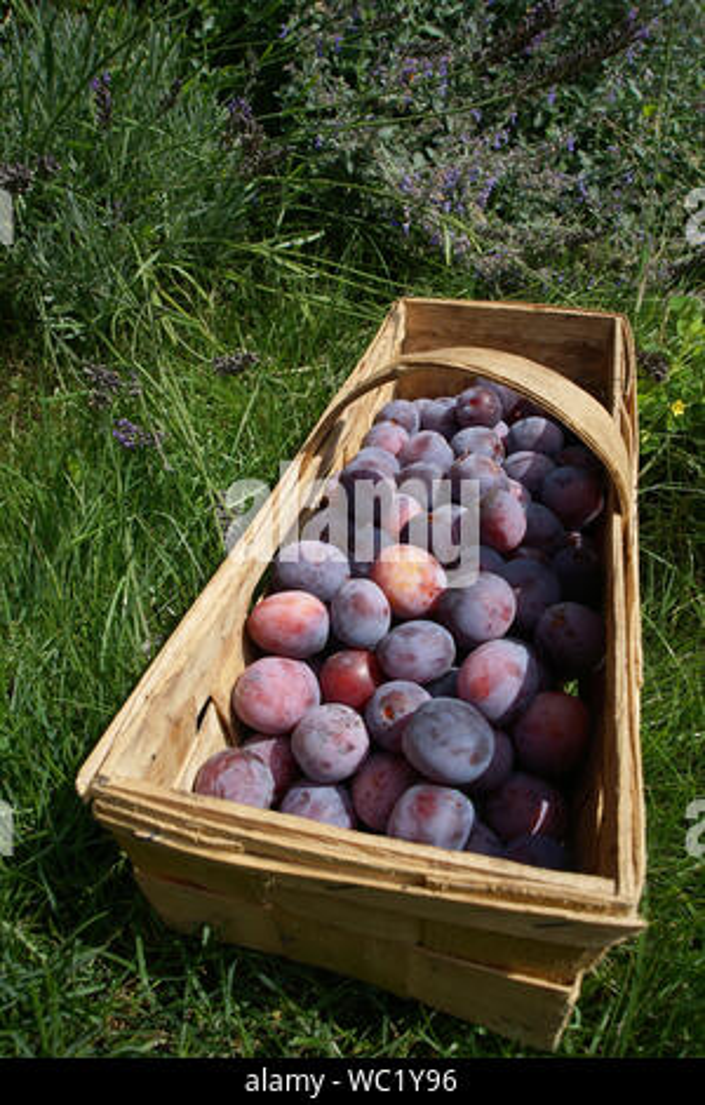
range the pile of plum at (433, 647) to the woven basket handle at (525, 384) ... 152 mm
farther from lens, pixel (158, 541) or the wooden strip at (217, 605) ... pixel (158, 541)
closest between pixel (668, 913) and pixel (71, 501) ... pixel (668, 913)
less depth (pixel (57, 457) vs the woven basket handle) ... the woven basket handle
